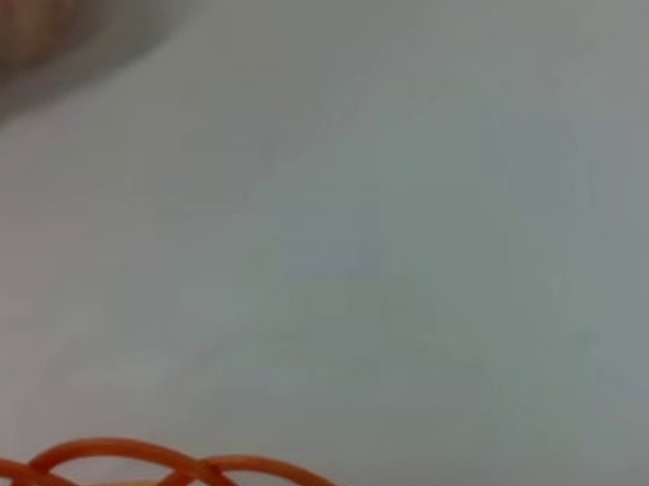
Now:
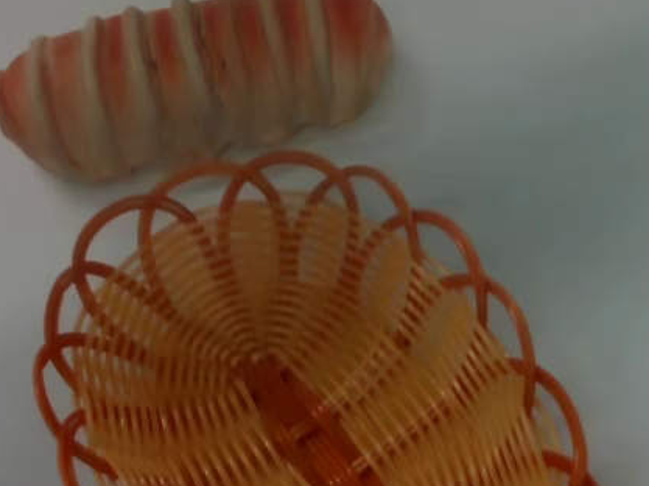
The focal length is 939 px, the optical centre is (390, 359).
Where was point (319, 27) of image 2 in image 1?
out of view
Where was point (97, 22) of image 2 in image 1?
out of view
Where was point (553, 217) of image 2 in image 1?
[370, 160]
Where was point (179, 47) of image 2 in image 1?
out of view
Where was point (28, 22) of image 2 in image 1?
out of view
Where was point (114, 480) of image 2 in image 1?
out of view
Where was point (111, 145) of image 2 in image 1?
out of view
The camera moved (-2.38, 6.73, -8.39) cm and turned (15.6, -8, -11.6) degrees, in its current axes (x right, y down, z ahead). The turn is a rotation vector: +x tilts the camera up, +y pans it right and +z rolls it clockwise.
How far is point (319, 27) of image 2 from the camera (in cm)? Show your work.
In image 1: out of view, so can't triangulate
Depth ≈ 33.3 cm
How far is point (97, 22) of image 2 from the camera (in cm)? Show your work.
In image 1: out of view, so can't triangulate
Depth ≈ 35.0 cm
